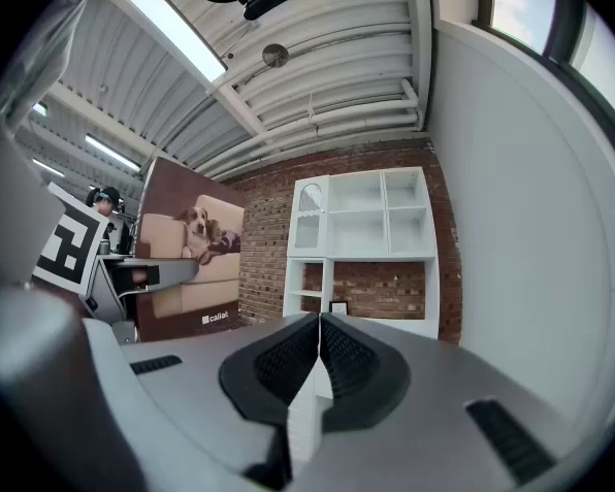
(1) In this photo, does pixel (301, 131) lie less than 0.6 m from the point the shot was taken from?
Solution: No.
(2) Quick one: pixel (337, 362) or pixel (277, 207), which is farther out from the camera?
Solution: Pixel (277, 207).
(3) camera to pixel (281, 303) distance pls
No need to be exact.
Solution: 1.5 m.
